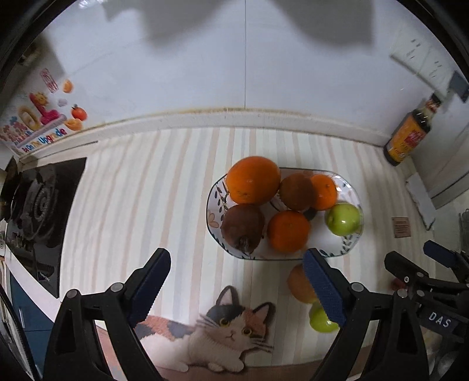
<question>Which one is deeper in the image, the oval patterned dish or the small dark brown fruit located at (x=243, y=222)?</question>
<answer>the oval patterned dish</answer>
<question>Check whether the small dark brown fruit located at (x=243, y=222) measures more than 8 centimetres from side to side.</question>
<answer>no</answer>
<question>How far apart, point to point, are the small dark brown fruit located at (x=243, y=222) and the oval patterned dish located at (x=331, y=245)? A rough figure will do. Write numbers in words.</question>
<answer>sixteen centimetres</answer>
